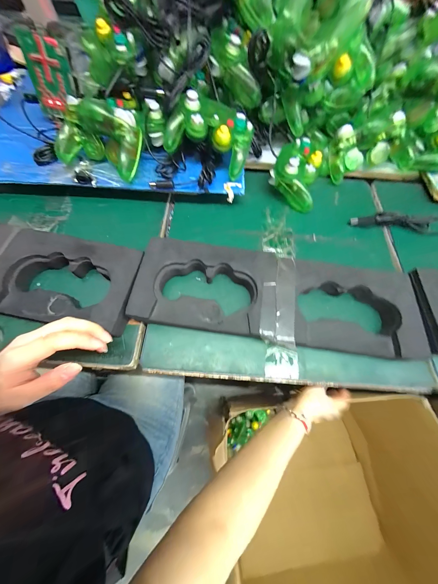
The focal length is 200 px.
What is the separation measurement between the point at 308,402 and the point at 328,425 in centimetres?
76.8

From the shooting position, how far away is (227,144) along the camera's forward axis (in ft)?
1.031

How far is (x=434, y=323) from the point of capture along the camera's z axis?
0.272m

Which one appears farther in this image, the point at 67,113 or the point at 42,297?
the point at 67,113

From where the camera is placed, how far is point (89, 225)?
1.243ft

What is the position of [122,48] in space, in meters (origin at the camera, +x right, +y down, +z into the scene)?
(-0.147, -0.372, 0.299)

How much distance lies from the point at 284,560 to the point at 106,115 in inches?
55.25

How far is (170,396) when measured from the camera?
42.5cm

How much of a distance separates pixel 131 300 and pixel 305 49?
417 mm

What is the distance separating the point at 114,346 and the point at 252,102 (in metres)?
0.460

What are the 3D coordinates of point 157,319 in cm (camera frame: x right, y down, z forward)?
(-8.1, 3.7, 26.1)

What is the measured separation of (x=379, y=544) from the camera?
2.321 feet

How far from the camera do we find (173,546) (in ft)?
0.702

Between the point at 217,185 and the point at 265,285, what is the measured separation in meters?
0.208

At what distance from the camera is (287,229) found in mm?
360

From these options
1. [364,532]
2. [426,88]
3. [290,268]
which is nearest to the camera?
[290,268]

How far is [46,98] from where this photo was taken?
36.6 cm

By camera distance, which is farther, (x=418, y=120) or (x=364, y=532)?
(x=364, y=532)

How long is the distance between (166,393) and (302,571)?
36.24 inches

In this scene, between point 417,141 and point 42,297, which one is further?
point 417,141

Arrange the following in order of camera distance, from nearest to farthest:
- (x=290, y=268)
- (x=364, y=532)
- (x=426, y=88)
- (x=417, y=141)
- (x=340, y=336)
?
(x=340, y=336)
(x=290, y=268)
(x=426, y=88)
(x=417, y=141)
(x=364, y=532)

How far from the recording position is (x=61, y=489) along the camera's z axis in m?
0.221

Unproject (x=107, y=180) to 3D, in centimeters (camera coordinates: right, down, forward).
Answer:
(-19.4, -19.3, 34.1)
